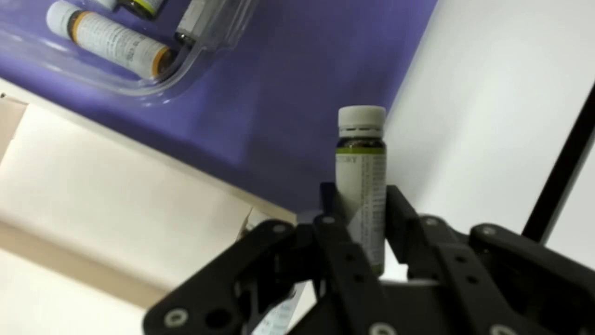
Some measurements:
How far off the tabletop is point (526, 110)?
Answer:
about 0.0 centimeters
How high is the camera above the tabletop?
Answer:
about 23.1 centimeters
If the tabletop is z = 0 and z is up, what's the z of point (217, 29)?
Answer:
about 1.9 centimeters
